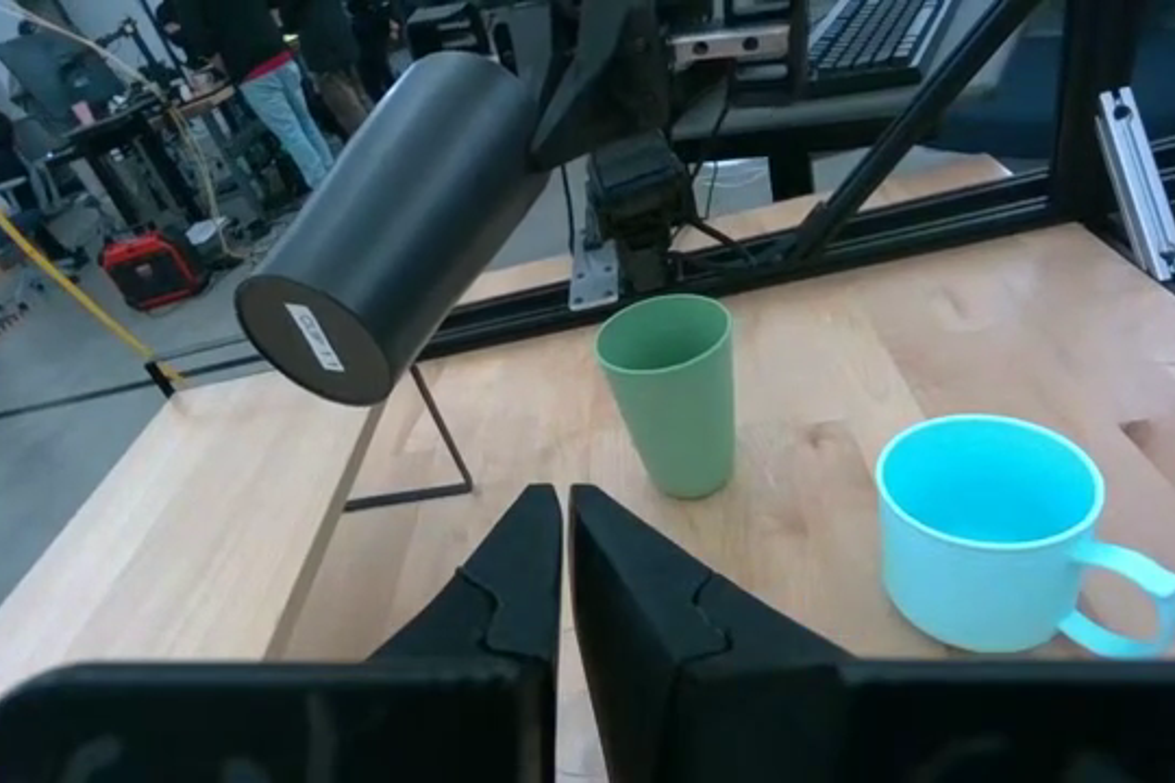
### How wide does the black tumbler at (418, 205) measure?
6.1 cm

### How far off is the black tumbler at (418, 205) from whoever took this picture?
23.7 cm

### Edge to edge, how wide is the green cup at (664, 340)?
7.1 cm

### What's the depth of the green cup at (664, 340) in this frame?
47.7 cm

### Longest visible extent of the black tumbler at (418, 205)?
14.5 cm

